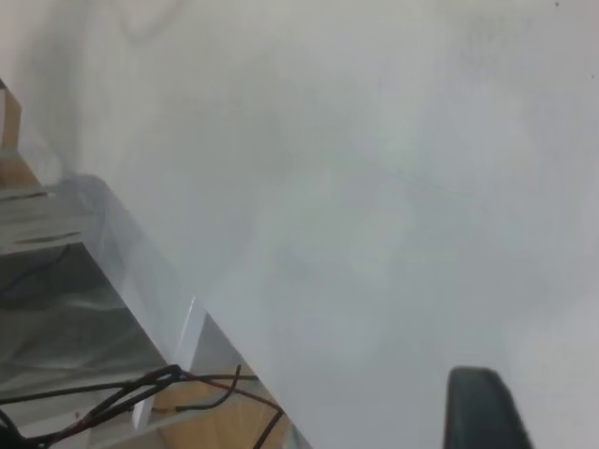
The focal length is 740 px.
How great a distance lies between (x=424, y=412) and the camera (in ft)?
1.027

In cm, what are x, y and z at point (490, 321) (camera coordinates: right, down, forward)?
(7.2, 3.6, 28.1)

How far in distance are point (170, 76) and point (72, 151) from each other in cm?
15.4

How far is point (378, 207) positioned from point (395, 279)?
32mm

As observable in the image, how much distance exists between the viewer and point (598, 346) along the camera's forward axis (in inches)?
9.80

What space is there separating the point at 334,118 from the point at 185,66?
0.412 feet

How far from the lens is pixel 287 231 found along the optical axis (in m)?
0.368

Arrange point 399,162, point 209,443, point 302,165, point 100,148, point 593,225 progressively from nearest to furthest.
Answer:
point 593,225 < point 399,162 < point 302,165 < point 100,148 < point 209,443

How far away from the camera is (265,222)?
0.381 metres

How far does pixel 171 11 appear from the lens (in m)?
0.422

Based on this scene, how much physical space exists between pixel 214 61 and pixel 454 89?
0.160 m

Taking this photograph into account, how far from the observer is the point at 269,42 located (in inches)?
14.14

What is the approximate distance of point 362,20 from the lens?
0.311m

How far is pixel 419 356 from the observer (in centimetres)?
31.1

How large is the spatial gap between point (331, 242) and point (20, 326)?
81.2 cm

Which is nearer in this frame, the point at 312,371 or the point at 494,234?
the point at 494,234

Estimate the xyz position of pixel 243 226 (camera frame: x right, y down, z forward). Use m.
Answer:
(-0.030, 0.001, 0.396)

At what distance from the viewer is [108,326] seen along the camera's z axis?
3.628 feet

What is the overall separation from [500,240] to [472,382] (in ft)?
0.539

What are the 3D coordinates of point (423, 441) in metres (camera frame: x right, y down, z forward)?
(0.053, 0.092, 0.316)

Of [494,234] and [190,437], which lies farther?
[190,437]

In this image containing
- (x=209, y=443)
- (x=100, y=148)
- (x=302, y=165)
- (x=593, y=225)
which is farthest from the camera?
(x=209, y=443)

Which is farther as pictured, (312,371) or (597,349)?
(312,371)
